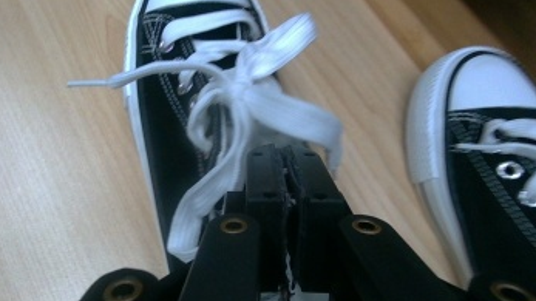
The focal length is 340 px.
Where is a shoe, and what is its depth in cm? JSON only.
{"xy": [212, 108], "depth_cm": 12.1}
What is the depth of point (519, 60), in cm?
27.2
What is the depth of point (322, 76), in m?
0.240
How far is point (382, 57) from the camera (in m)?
0.255
